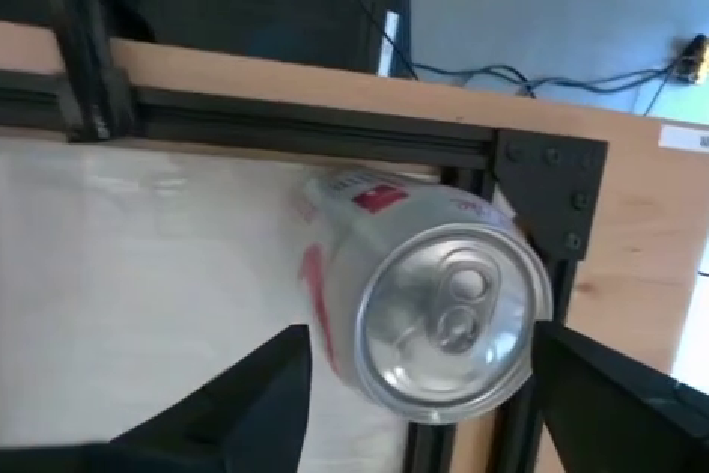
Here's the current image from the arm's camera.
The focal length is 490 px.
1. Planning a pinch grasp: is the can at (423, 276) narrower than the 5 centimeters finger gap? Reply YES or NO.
NO
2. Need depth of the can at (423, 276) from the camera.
roughly 12.6 centimeters
